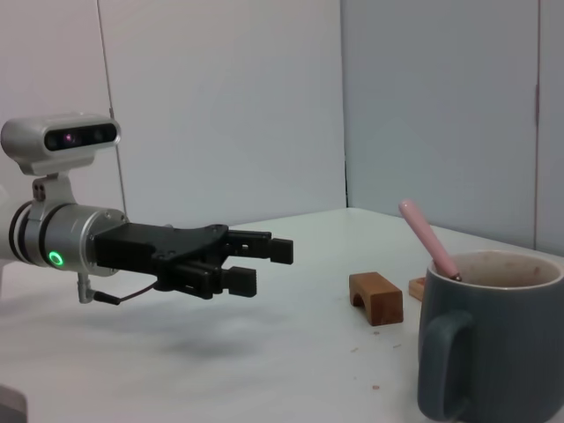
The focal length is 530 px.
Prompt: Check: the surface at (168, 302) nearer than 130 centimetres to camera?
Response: Yes

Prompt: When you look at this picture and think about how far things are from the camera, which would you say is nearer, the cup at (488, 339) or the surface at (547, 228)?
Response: The cup at (488, 339)

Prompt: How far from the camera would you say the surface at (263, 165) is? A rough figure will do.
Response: 93 centimetres

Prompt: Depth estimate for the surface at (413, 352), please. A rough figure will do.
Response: 41 centimetres

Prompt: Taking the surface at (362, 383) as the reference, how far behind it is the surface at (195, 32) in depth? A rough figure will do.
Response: 47 centimetres

